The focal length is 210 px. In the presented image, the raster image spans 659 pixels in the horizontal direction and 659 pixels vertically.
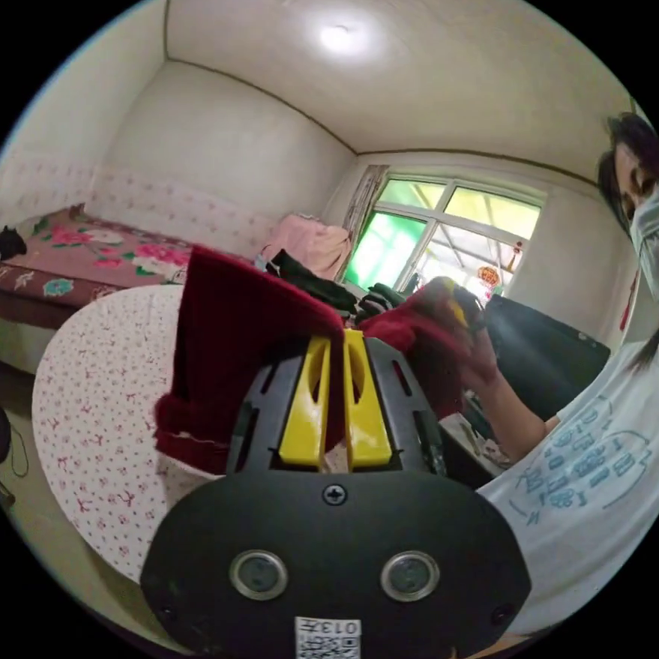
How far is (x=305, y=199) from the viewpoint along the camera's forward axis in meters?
2.762

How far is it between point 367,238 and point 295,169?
1.453m

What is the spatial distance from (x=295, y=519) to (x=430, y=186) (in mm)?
2793

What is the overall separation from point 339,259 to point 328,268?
172 mm

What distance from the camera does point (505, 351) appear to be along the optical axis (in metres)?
1.025

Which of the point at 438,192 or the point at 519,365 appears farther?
the point at 438,192

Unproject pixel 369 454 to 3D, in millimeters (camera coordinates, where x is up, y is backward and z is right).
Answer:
(-41, -61, 13)

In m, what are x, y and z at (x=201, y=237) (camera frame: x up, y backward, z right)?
(1.187, -2.297, -1.662)

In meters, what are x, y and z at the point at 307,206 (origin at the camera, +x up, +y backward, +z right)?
(1.823, -2.828, -0.344)

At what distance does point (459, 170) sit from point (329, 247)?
163.2 centimetres

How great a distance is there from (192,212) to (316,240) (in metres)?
1.666

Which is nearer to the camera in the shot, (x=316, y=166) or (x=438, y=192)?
(x=438, y=192)

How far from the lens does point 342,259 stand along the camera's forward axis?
237.3 centimetres

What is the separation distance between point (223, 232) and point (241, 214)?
1.126 feet

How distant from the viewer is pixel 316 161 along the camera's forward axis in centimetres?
250.9

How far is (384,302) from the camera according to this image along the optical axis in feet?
3.782

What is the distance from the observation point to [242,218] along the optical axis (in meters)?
2.470

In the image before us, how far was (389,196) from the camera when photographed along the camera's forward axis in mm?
2340

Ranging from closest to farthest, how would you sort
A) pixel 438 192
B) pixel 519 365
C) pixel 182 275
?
pixel 519 365 < pixel 182 275 < pixel 438 192

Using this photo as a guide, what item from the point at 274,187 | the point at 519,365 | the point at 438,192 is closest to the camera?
the point at 519,365

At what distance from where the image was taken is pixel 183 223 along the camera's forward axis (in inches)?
82.48

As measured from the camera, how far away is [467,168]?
4.787 ft
